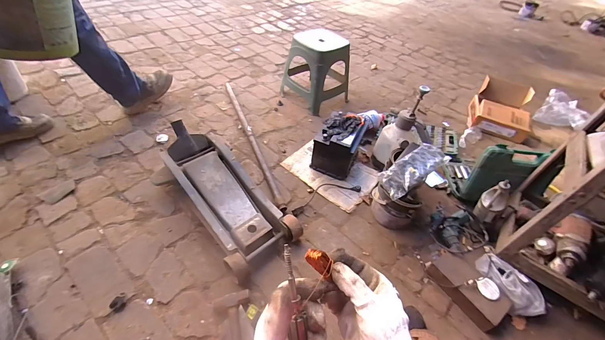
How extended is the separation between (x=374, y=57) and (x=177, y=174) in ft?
5.043

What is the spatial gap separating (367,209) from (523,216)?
0.511m

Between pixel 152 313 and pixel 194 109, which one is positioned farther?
pixel 194 109

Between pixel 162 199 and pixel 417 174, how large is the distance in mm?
909

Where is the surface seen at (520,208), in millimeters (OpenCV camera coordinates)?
(743, 130, 952)

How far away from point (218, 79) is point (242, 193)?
887mm

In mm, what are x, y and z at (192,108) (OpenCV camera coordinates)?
(-553, -308, 1400)

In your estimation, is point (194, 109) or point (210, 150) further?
point (194, 109)

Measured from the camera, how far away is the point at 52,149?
1.135 m

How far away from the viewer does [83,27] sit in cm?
99.5

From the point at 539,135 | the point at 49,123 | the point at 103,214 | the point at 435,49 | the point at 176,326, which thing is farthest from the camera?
the point at 435,49

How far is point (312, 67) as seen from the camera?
1315 millimetres

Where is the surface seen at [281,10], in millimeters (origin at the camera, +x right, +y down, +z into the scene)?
(-171, -1327, 2317)

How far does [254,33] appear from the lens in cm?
197.8

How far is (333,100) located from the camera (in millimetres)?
1536

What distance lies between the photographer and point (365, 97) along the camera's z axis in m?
1.609

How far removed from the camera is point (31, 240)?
2.862 feet

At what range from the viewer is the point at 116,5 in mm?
2182

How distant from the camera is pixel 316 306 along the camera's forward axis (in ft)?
1.047

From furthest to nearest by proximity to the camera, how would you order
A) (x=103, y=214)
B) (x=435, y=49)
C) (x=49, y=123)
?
(x=435, y=49)
(x=49, y=123)
(x=103, y=214)

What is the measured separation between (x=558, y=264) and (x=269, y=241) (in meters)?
0.887

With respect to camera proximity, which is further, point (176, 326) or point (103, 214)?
point (103, 214)

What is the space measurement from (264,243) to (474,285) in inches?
26.14
